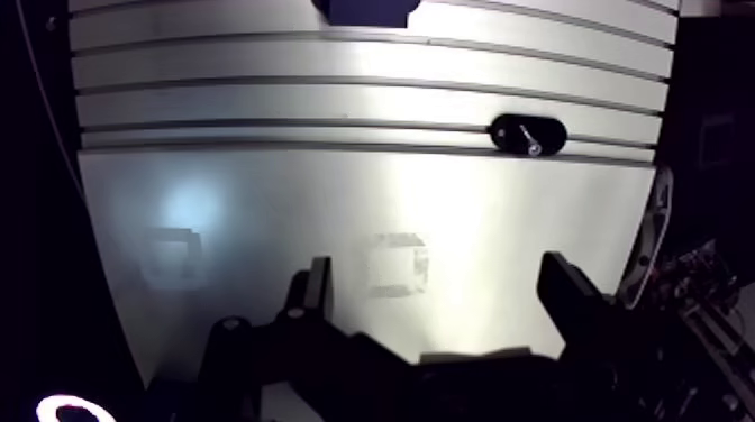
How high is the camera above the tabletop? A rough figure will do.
484 mm
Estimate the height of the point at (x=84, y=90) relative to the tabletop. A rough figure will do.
0 mm
